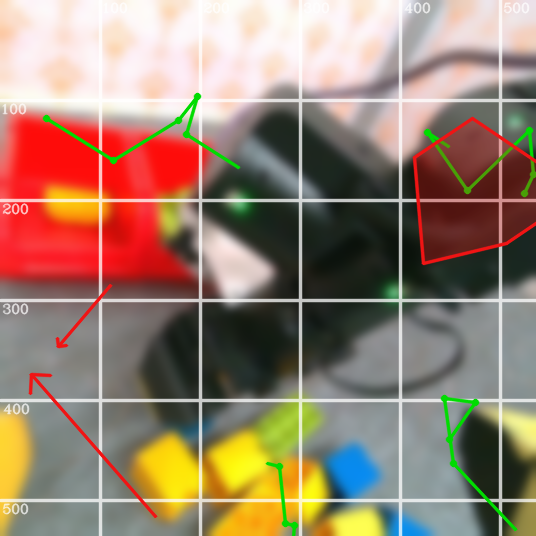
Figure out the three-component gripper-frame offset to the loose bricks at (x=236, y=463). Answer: 0.1 in left; 7.2 in down; 5.7 in forward
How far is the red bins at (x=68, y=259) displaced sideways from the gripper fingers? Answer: 5.8 in left
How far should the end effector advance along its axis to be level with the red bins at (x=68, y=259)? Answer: ~10.6 in
